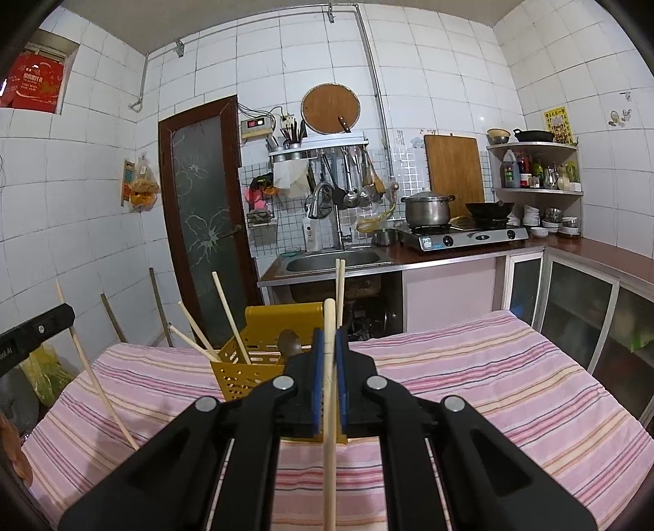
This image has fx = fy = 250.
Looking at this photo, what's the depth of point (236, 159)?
1.42 m

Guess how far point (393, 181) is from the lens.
1.43 m

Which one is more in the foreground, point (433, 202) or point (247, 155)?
Point (433, 202)

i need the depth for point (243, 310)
1.70 m

